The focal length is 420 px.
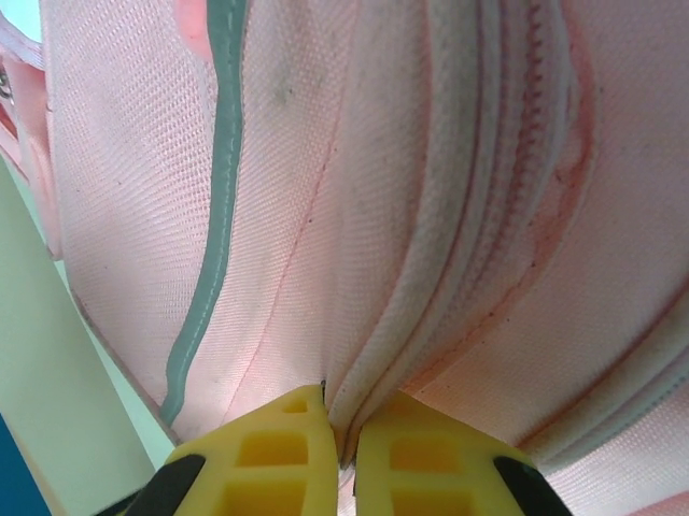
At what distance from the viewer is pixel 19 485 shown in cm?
58.5

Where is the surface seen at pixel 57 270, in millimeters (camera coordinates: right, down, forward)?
(-455, 20, 669)

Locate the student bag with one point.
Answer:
[431,215]

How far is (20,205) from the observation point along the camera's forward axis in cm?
66.7

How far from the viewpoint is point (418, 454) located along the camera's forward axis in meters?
0.07

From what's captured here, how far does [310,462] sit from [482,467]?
25mm

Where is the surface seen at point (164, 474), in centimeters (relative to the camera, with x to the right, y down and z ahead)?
(-2.5, 3.0, 5.9)

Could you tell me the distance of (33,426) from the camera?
610 millimetres

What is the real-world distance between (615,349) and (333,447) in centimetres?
5.5

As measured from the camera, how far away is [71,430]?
0.64 meters

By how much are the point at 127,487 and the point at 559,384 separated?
2.542 feet

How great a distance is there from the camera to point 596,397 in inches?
3.16

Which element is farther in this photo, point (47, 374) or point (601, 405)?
point (47, 374)

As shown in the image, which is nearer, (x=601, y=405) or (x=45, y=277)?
(x=601, y=405)

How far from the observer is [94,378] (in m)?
0.67

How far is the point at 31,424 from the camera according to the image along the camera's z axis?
60.9cm

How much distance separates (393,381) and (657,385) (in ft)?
0.15
